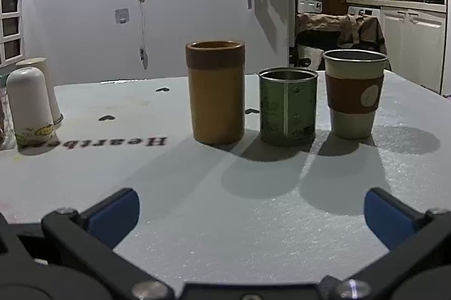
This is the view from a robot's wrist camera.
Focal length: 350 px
**Once the picture is given a quarter turn to the right, is the sleeved paper cup near x=354, y=93 positioned higher or lower than the tall tan cup near x=215, y=92?**
Lower.

**Suppose a detector swapped the horizontal pixel positions of the sleeved paper cup near x=354, y=93 and the tall tan cup near x=215, y=92, with x growing rightward. Would the x-value it gives the sleeved paper cup near x=354, y=93 be too large or too small?**
Too small.

